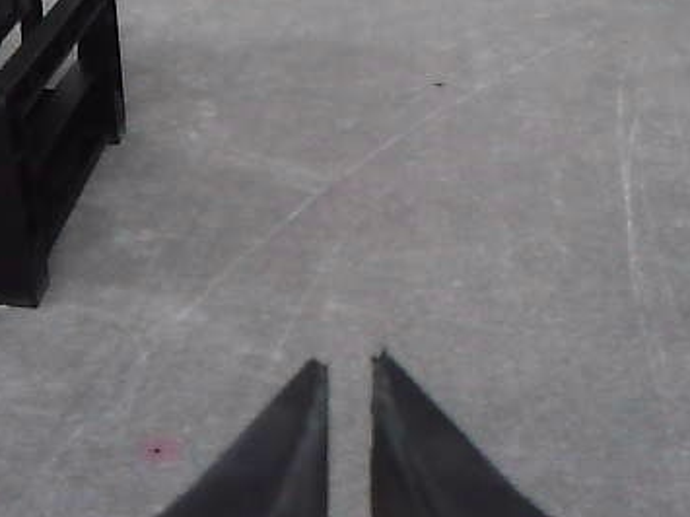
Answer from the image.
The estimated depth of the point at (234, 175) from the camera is 0.37 metres.
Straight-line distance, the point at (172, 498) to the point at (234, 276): 0.09 metres.
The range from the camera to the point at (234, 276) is 0.32 metres.
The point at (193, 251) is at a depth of 0.33 metres.
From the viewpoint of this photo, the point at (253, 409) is 0.27 metres away.
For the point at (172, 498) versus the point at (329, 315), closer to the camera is the point at (172, 498).
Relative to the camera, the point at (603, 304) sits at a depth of 0.32 metres.
